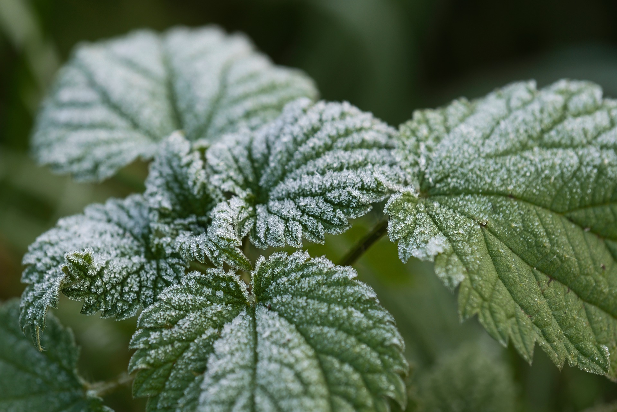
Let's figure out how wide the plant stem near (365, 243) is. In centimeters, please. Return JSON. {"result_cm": 0.2}
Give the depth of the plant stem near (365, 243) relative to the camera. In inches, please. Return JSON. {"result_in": 4.3}
